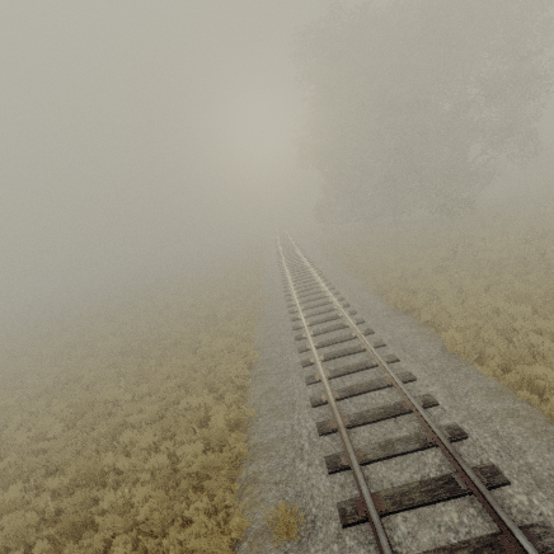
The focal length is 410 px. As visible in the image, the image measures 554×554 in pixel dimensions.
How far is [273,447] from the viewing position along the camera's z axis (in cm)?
816

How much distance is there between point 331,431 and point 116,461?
5257mm

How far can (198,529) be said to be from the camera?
21.4ft

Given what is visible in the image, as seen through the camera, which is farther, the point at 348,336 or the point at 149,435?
the point at 348,336

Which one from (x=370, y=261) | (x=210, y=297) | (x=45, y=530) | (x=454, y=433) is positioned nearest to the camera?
(x=454, y=433)

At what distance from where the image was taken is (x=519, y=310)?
11577 millimetres

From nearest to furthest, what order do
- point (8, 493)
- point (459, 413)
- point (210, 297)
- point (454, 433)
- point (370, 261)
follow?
point (454, 433), point (459, 413), point (8, 493), point (370, 261), point (210, 297)

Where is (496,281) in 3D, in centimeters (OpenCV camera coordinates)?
(848, 23, 1552)

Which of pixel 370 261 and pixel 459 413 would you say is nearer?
pixel 459 413

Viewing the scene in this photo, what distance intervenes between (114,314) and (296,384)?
1001 inches

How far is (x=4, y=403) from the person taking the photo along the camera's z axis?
16452 mm

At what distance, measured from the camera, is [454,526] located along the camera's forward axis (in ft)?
16.4

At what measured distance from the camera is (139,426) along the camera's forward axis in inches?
465

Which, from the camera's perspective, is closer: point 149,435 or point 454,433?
point 454,433

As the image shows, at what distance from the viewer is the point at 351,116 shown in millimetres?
34701

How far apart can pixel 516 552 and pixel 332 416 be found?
4.46 metres

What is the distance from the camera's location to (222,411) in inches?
421

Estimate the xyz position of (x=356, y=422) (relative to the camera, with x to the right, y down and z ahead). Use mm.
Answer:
(1617, 2974, 7919)

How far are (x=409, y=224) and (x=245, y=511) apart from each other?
33.6 metres

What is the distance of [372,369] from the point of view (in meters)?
10.2

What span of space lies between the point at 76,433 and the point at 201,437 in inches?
203
